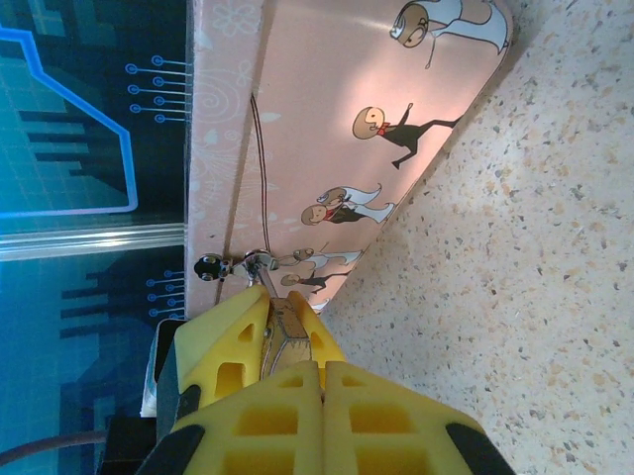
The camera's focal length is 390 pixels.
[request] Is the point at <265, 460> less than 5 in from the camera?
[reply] yes
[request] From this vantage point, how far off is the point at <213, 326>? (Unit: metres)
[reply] approximately 0.128 m
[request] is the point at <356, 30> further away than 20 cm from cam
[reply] no
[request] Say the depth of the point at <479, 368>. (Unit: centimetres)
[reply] approximately 15.7 cm
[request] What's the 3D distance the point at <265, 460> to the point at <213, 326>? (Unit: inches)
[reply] approximately 2.9 in
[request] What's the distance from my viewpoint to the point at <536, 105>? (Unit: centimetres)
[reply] approximately 12.5 cm
